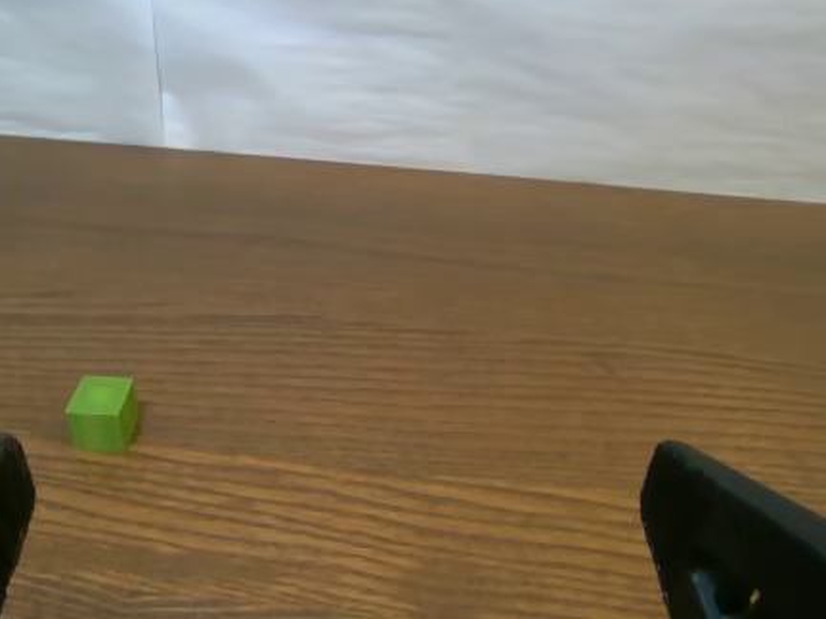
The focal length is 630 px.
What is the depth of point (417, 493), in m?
0.30
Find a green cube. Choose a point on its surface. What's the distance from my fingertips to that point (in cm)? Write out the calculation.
Where the fingertips would meet: at (335, 474), depth: about 9.9 cm
Green cube: at (100, 411), depth: about 30.5 cm
Forward = object depth - fingertip depth = 30.5 - 9.9 = 20.6 cm
Right of the fingertips: about -11.4 cm
Down from the fingertips: about 3.3 cm
Total distance = sqrt(forward^2 + right^2 + down^2) = sqrt(20.6^2 + (-11.4)^2 + 3.3^2) = 23.8 cm
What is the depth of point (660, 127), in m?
0.59
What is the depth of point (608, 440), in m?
0.34
